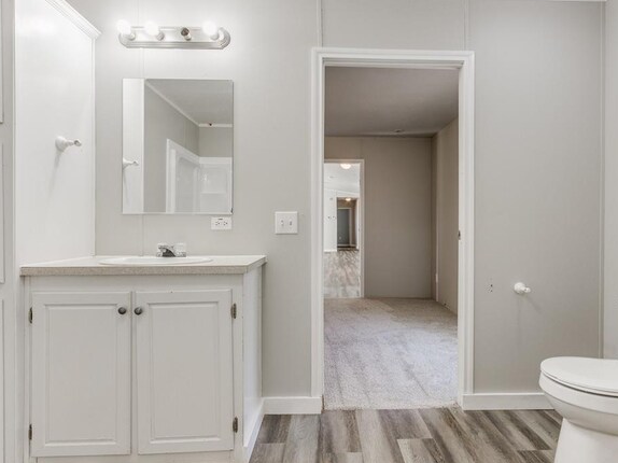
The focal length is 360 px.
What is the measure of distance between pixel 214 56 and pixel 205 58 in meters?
0.06

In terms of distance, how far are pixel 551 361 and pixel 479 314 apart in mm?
512

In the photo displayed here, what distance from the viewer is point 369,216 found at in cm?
524

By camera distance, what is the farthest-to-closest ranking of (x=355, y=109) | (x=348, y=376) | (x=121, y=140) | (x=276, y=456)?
(x=355, y=109), (x=348, y=376), (x=121, y=140), (x=276, y=456)

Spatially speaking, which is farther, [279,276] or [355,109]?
[355,109]

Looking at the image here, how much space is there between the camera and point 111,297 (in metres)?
1.53

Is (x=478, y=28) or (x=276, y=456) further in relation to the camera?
(x=478, y=28)

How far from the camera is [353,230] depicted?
1638 centimetres

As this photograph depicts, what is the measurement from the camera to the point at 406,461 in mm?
1676

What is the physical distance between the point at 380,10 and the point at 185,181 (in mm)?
1485

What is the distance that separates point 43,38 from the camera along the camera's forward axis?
163cm

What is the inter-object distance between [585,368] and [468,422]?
0.70m

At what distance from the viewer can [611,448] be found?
1.45 metres

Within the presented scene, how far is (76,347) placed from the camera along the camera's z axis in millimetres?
1527

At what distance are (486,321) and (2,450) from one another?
242cm

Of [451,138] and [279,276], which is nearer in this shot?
[279,276]

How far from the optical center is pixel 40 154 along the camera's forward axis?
1609mm

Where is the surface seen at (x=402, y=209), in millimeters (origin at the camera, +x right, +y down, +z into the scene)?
(1343, -322, 5246)

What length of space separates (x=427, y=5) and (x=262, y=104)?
111cm

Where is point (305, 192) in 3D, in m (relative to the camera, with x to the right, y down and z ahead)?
(-0.02, -0.22, 2.06)

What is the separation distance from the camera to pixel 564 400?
146 centimetres

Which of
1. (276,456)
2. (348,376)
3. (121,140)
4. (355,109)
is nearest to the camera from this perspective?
(276,456)

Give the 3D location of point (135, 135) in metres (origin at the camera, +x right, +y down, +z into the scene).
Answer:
(-0.99, -0.55, 2.03)
